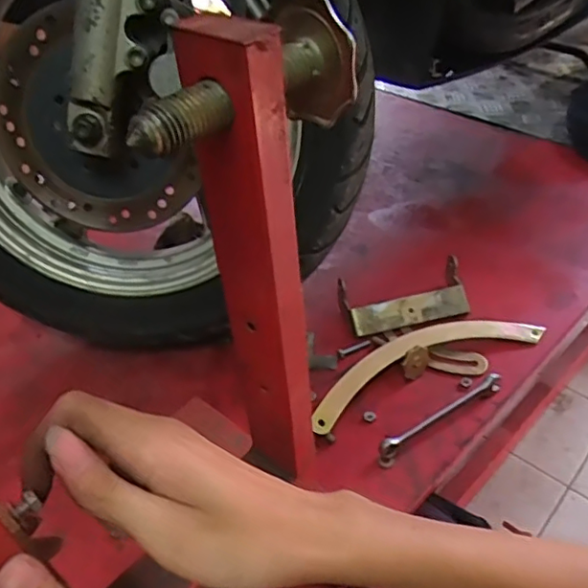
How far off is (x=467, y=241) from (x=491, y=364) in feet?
0.69

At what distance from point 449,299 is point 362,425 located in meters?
0.18

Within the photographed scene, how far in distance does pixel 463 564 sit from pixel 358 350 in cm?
34.2

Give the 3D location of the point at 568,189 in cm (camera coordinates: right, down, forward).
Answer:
(38.2, -14.6, 82.7)

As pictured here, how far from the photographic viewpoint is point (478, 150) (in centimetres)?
92.6

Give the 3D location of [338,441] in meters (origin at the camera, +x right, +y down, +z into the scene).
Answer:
(0.039, 0.130, 0.526)

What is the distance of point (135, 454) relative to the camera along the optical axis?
0.810 ft

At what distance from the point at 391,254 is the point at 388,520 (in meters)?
0.49

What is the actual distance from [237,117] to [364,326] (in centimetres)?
41.8

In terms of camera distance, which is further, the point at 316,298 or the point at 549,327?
the point at 316,298

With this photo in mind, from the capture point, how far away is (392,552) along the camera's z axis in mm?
265

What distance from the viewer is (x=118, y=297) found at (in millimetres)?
579

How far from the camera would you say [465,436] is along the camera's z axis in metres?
0.53

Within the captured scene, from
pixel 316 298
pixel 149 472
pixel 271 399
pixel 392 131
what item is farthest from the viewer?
pixel 392 131

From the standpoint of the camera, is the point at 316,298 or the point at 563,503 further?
the point at 563,503

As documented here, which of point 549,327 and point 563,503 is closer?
point 549,327

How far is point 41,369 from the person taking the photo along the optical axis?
61.5cm

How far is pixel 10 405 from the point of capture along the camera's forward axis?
592 millimetres

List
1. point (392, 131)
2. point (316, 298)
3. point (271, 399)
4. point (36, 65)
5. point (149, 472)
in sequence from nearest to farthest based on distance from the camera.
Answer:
point (149, 472) → point (271, 399) → point (36, 65) → point (316, 298) → point (392, 131)

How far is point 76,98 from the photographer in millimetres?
451

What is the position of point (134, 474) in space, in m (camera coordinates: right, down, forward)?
(-0.066, 0.075, 0.247)

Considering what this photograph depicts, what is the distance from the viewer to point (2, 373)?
61.5cm

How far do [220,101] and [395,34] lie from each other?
0.45 metres
